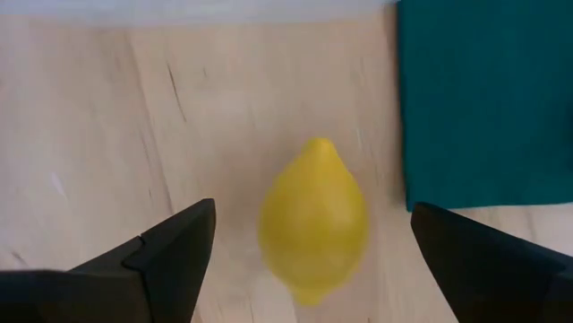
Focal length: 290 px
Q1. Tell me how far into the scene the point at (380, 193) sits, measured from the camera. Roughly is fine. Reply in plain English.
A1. It's about 14 cm away.

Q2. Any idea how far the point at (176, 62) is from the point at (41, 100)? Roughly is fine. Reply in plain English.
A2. I get 7 cm.

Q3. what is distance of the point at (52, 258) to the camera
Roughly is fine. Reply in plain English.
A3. Depth: 14 cm.

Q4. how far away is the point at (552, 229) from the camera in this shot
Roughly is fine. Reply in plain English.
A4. That's 14 cm.

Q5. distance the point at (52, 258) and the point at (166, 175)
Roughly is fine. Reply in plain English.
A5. It comes to 7 cm.

